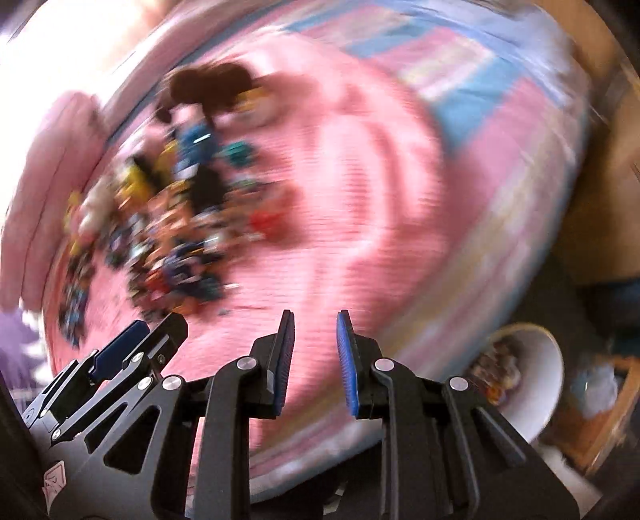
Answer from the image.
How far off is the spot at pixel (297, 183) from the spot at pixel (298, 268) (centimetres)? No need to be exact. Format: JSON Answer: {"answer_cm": 11}
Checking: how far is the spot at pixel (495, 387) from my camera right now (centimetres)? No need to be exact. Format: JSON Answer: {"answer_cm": 33}
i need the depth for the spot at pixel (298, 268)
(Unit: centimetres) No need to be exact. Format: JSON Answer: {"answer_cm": 26}
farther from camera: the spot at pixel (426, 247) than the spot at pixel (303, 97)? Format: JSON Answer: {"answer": false}
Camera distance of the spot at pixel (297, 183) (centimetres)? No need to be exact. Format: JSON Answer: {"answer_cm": 29}
